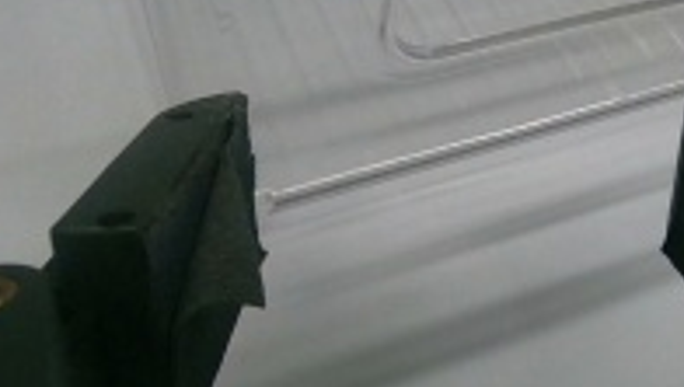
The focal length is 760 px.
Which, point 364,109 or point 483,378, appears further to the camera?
point 364,109

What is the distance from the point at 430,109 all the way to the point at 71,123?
7.8cm

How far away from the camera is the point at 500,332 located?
0.482 feet

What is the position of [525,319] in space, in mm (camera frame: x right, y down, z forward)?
(37, 25, 148)

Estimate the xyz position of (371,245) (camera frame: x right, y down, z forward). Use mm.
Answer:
(7, 11, 156)

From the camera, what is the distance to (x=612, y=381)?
142mm

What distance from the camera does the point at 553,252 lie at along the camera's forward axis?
15.6 cm

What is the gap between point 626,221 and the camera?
0.528ft

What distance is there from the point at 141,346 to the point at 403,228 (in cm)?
8.7

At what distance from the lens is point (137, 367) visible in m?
0.079

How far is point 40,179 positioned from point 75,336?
3.56 inches

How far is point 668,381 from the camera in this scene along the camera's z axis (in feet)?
0.467

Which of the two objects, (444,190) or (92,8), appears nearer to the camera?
(444,190)

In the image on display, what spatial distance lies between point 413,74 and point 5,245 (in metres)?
0.093

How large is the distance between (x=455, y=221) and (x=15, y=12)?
11.2 cm

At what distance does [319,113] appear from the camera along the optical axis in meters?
0.171

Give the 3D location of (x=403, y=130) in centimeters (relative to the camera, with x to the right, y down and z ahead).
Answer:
(1.4, -1.4, 17.0)

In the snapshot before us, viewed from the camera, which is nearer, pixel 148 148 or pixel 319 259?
pixel 148 148

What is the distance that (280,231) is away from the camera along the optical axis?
0.513 feet

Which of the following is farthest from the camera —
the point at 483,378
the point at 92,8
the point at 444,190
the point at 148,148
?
the point at 92,8

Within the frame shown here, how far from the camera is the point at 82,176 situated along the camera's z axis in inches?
6.34

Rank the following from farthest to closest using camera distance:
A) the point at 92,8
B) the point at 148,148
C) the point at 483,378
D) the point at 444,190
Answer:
the point at 92,8
the point at 444,190
the point at 483,378
the point at 148,148
